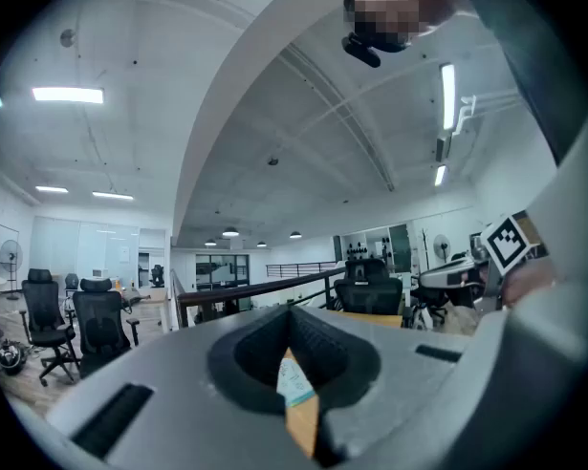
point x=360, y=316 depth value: 34 inches
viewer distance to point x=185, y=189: 61 inches
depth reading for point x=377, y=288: 35 inches
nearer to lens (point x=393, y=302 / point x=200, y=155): point x=393, y=302
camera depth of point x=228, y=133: 83 inches
